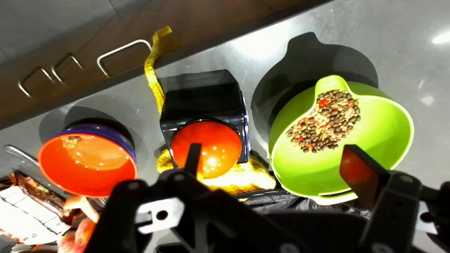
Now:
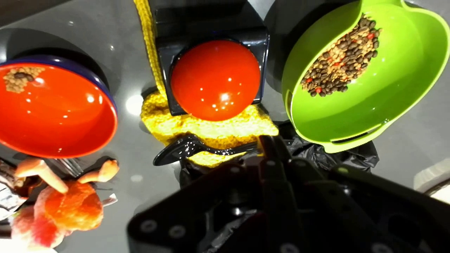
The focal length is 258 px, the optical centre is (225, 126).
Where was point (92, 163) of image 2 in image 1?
hidden
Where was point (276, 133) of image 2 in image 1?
[273, 184]
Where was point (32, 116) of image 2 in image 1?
[79, 165]
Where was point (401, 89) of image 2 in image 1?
[384, 151]
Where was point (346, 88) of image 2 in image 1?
[336, 146]
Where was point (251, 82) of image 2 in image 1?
[232, 149]
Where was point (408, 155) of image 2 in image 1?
hidden
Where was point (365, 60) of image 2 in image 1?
[350, 123]
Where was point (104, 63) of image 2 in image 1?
[131, 127]
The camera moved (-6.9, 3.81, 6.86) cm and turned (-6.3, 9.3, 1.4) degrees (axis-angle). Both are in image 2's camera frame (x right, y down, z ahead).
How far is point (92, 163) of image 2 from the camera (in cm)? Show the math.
Match in image 1: hidden, so can't triangulate
Estimated depth: about 42.5 cm
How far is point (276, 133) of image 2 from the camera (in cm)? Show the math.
Match in image 1: (273, 184)
Lens distortion: small
Without the rotation = (273, 184) rotated by (6.3, -9.3, -1.4) degrees = (231, 153)
Parallax in x = 231 - 276 = -45 px
Pixels from centre = 231 - 225 = 6 px
Depth = (focal length * move right - pixels from centre * move ahead) / parallax = (258 * (-6.9) - 6 * 6.86) / (-45) = (-1780.2 - 41.16) / (-45) = -1821.36 / (-45) = 40.5 cm
